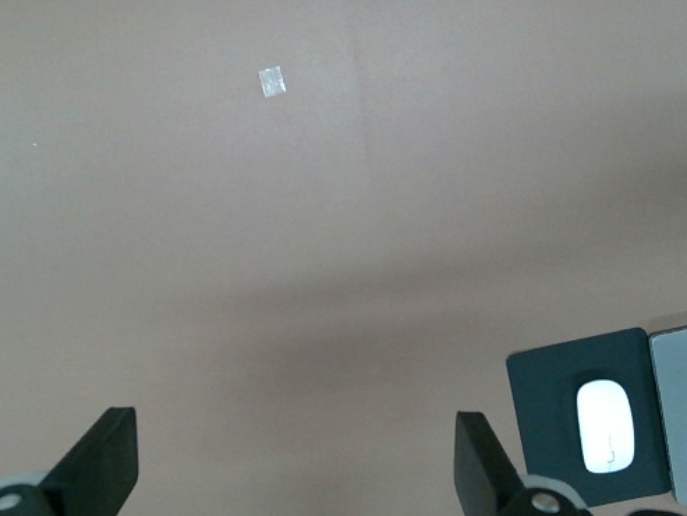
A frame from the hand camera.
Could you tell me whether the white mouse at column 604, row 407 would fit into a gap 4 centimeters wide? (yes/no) No
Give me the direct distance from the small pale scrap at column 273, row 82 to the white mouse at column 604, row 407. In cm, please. 52.7 centimeters
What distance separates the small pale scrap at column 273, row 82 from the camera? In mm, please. 596 millimeters
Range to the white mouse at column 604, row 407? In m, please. 0.617 meters
